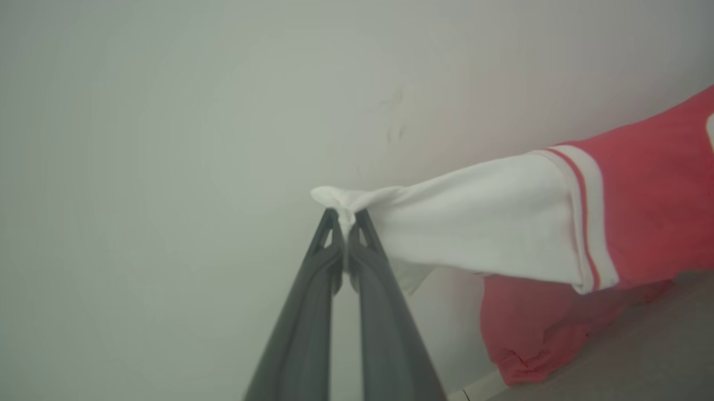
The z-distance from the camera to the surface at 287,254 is 0.29 m.
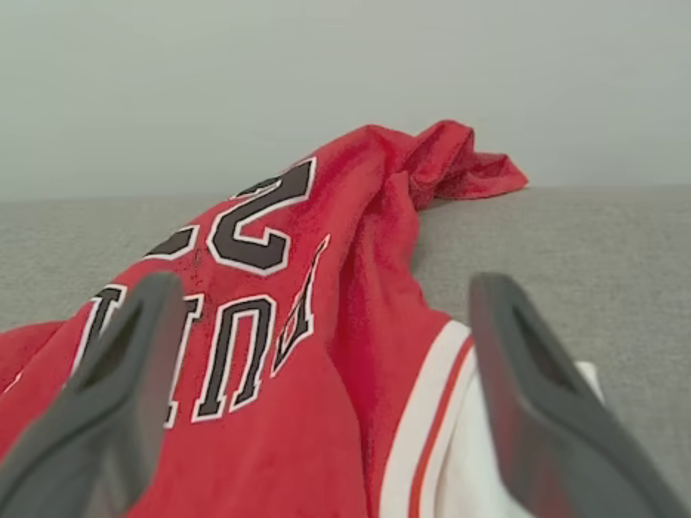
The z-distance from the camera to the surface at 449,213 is 0.41 m.
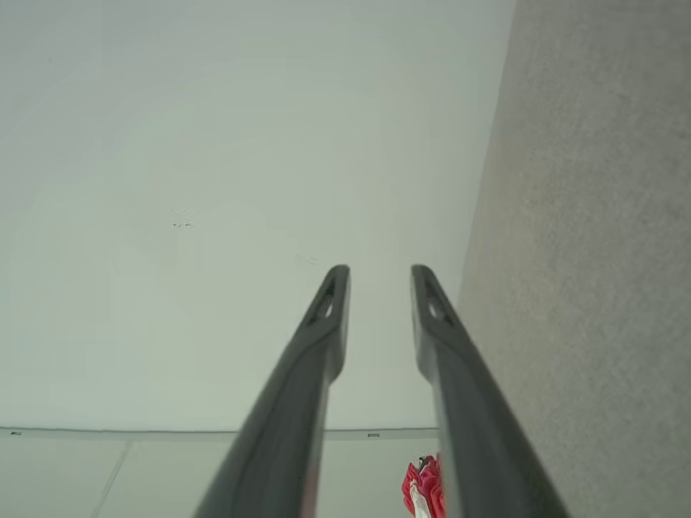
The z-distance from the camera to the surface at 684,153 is 0.12 m.
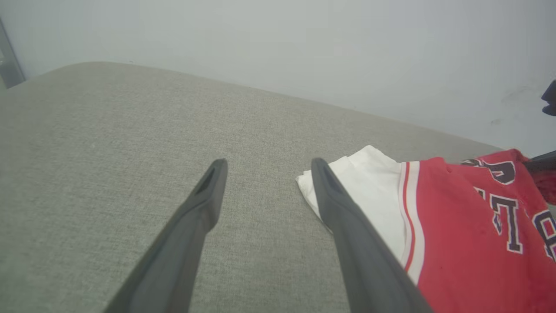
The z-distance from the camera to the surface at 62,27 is 0.49 m.
